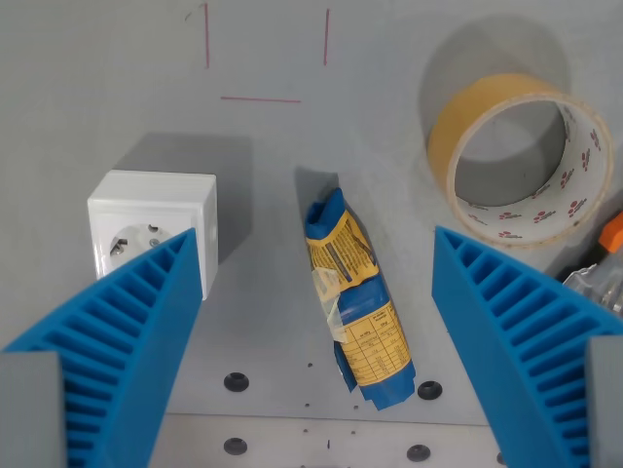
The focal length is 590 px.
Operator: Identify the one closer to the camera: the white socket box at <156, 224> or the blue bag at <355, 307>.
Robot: white socket box
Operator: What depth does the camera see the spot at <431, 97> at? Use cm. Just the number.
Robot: 33.6
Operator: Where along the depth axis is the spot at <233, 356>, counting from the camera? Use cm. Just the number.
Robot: 41.3
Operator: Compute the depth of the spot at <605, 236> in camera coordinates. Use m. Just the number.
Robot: 0.366
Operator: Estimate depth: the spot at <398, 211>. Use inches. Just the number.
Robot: 14.4
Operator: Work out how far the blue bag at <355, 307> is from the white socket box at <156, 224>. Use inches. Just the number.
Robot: 5.2
